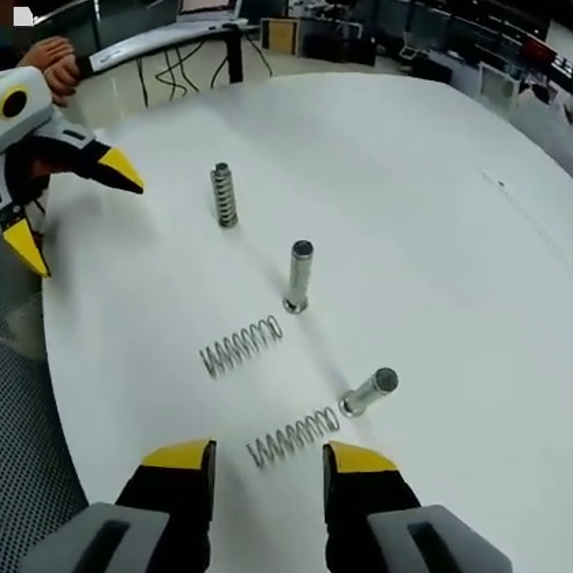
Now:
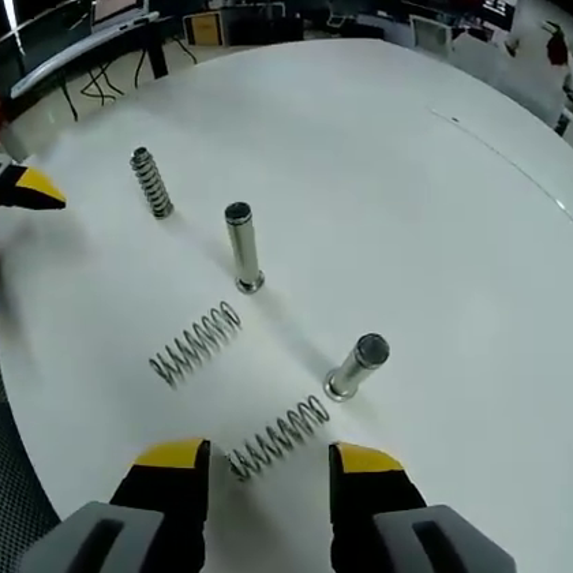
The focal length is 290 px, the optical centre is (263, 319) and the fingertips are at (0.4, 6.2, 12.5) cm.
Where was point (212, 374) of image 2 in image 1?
[250, 374]
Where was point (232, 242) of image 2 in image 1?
[292, 272]
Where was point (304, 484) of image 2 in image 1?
[305, 482]
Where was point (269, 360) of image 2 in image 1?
[300, 372]
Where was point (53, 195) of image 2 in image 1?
[134, 180]
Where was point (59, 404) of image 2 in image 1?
[101, 374]
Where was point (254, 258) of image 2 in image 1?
[304, 286]
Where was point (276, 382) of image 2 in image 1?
[302, 391]
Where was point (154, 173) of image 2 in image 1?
[229, 189]
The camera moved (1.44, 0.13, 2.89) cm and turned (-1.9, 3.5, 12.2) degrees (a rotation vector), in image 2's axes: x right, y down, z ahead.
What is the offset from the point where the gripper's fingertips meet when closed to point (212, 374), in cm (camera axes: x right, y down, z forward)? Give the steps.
Same point in image 1: (250, 374)
Lens distortion: too large to triangulate
Depth by eye ≈ 14.8 cm
Right of the camera = (x - centre x) · depth / focal length = (212 - 263) · 14.8 / 290 = -2.6 cm
Down from the camera = (y - centre y) · depth / focal length = (374 - 319) · 14.8 / 290 = 2.8 cm
Offset = (right, down, depth) - fingertips = (-2.6, 2.8, 14.8) - (0.4, 6.2, 12.5) = (-3.0, -3.4, 2.3) cm
Between the fingers? no
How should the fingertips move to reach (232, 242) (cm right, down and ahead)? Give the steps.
Same point in image 1: (292, 272)
Lens distortion: small
Corrected for the turn = (292, 272) rotated by (1.9, -3.5, -12.2) degrees = (263, 259)
Shift in x = 263 - 232 = 31 px
Pixels from centre = 263 - 263 = 0 px
Depth = (focal length · move right - pixels from centre · move ahead) / shift = (290 · 1.44 - 0 · 2.89) / 31 = (417.6 - 0) / 31 = 417.6 / 31 = 13.5 cm
Right of the camera = (x - centre x) · depth / focal length = (232 - 263) · 13.5 / 290 = -1.4 cm
Down from the camera = (y - centre y) · depth / focal length = (242 - 319) · 13.5 / 290 = -3.6 cm
Offset = (right, down, depth) - fingertips = (-1.4, -3.6, 13.5) - (0.4, 6.2, 12.5) = (-1.8, -9.8, 1.0) cm
Between the fingers? no
